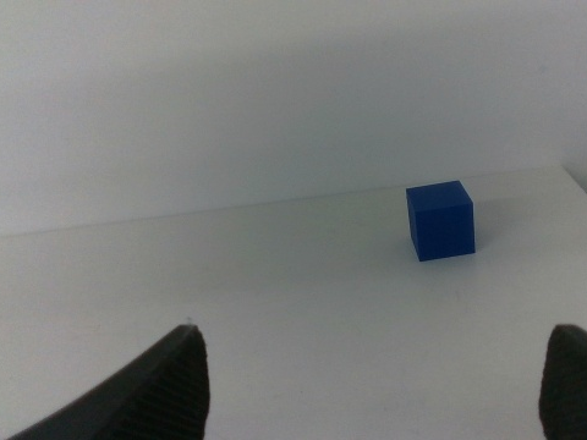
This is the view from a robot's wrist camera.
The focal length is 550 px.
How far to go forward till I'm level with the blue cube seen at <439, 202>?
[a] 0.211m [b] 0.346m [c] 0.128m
b
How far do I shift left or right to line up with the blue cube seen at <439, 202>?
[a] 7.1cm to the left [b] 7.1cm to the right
b
